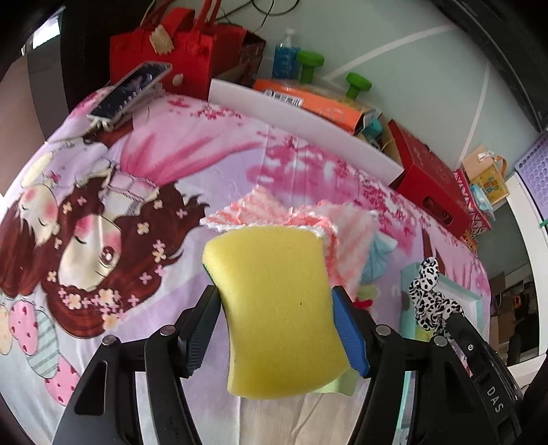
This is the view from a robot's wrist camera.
Of the two, the yellow sponge located at column 279, row 308 and pixel column 333, row 392, the farther is pixel column 333, row 392.
Pixel column 173, row 206 is at a depth of 0.200m.
Of the two, pixel column 345, row 66 and pixel column 179, row 79, the farther is pixel column 345, row 66.
Taking pixel column 210, row 160 as the reference, pixel column 328, row 86 is farther away by 0.248m.
The distance from the camera to pixel column 314, row 412 is 0.147m.
The direct distance between pixel column 333, row 392 and the yellow sponge located at column 279, row 308 works out to 0.125m.
The distance separating pixel column 179, row 79 and pixel column 173, row 206 is roughly 0.306m.
